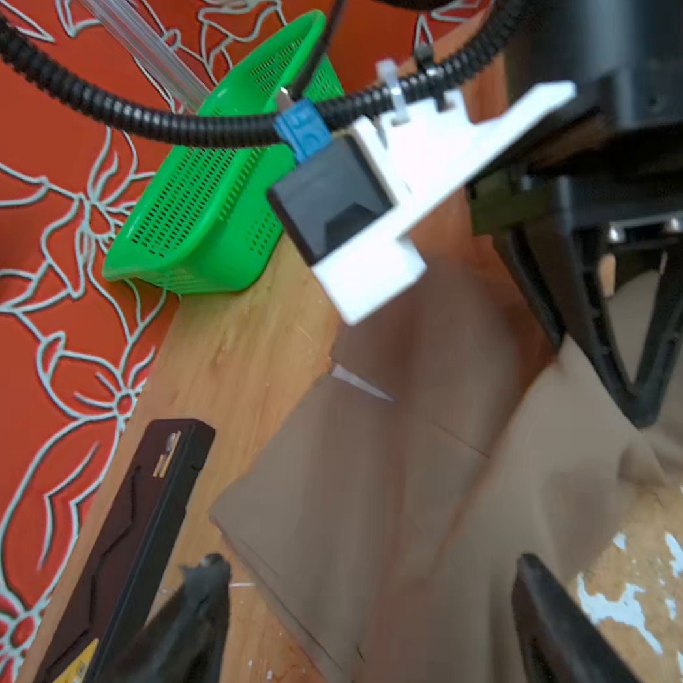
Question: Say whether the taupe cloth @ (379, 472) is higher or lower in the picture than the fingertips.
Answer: In the picture, the taupe cloth @ (379, 472) appears higher than the fingertips.

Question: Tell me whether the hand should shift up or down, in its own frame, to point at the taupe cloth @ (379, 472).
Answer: Shift down.

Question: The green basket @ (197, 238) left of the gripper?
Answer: Yep

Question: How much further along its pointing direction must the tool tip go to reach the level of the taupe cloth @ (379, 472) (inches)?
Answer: Estimated 5.7 in.

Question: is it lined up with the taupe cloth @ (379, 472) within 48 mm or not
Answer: Nope

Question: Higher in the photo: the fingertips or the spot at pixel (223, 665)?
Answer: In the photo, the fingertips appear higher than the spot at pixel (223, 665).

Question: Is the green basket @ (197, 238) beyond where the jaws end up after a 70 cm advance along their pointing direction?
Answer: Nope

